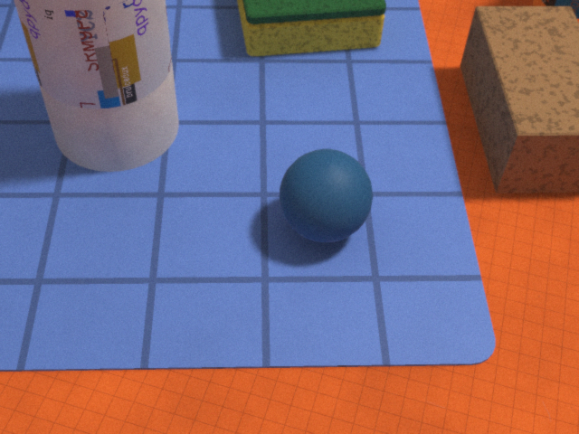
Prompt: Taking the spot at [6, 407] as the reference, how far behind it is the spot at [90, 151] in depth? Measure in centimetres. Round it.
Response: 6

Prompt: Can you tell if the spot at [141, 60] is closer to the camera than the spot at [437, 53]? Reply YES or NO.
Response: YES

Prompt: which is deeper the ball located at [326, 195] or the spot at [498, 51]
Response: spot at [498, 51]

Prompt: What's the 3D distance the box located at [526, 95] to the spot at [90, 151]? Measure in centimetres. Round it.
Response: 20

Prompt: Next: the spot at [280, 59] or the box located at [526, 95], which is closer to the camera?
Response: box located at [526, 95]

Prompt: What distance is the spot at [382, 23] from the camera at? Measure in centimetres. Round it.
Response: 40

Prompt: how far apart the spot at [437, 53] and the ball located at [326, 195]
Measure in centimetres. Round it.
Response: 16

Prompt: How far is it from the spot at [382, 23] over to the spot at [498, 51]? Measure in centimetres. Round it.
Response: 7

